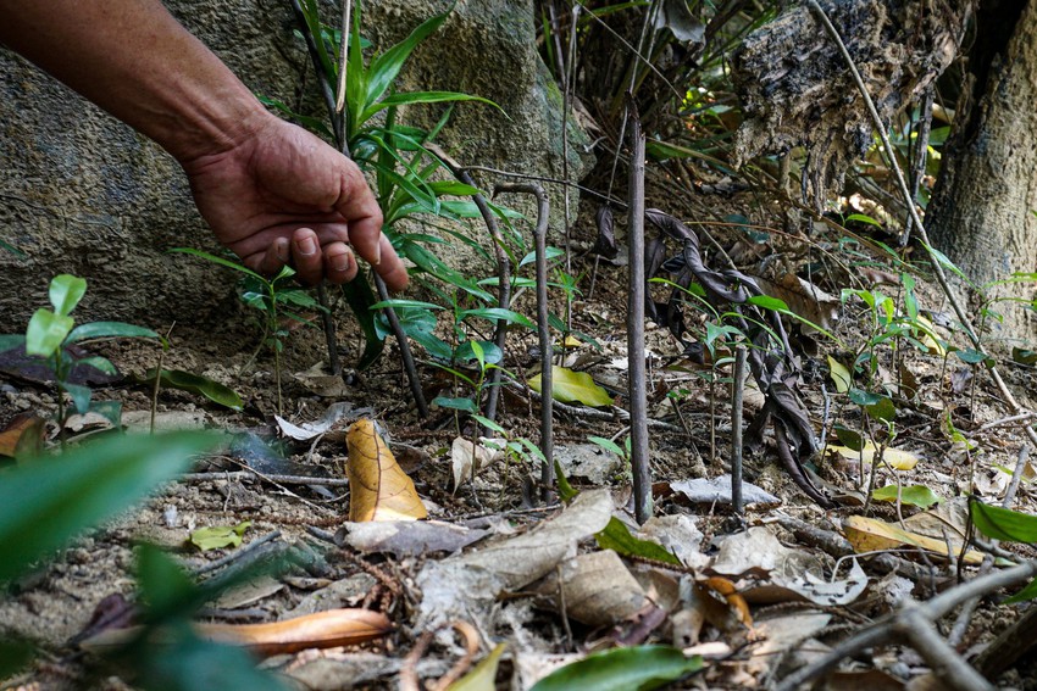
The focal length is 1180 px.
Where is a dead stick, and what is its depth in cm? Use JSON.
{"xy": [638, 323], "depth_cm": 66.3}
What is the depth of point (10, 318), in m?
0.96
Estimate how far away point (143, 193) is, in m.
0.99
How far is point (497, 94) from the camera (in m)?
1.12
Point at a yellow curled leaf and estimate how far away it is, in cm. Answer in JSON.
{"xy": [894, 539], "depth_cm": 69.5}
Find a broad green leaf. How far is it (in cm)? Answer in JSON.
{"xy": [420, 100], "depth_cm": 88.6}
